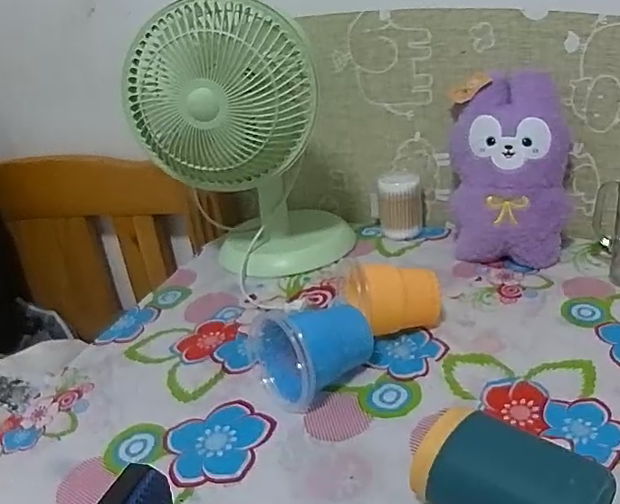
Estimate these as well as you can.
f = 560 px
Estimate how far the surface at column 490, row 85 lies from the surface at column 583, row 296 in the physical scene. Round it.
Estimated: 26 centimeters.
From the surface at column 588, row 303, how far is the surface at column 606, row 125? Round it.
24 centimeters or so.
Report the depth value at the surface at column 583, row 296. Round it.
52 centimeters or so.
